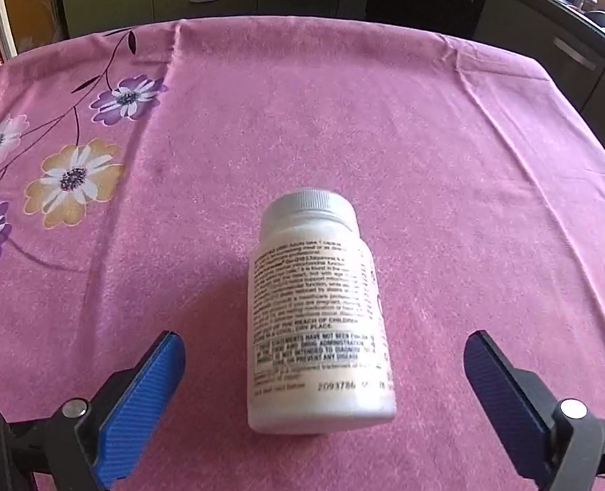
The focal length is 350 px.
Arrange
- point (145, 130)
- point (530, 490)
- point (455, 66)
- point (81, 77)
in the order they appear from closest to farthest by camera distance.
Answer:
1. point (530, 490)
2. point (145, 130)
3. point (81, 77)
4. point (455, 66)

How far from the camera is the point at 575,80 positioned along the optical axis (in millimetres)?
528

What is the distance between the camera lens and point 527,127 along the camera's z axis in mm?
253

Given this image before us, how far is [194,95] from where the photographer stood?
0.749 feet

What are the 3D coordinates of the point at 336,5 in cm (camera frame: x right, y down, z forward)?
(14.6, -112.5, 137.7)

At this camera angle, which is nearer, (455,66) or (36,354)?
(36,354)

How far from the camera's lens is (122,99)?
22.4cm

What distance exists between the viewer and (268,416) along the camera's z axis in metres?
0.087

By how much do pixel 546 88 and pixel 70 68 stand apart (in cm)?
48.0

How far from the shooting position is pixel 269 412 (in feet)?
0.284

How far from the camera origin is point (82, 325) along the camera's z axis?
5.13 inches

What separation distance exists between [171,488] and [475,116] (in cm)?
30.6

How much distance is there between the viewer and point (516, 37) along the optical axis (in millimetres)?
639

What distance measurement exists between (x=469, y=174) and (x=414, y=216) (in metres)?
0.060

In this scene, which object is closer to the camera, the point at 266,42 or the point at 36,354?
the point at 36,354

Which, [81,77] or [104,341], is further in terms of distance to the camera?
[81,77]

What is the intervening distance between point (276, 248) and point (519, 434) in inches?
3.53

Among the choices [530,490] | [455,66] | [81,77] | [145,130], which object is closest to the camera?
[530,490]

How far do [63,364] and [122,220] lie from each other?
7.8 centimetres

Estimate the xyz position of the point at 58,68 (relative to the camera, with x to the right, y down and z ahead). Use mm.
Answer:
(-229, -161, 239)

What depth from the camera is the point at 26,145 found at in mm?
192

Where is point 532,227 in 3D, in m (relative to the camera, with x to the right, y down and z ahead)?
(0.141, -0.011, 0.185)

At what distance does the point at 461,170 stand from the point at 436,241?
0.066 meters
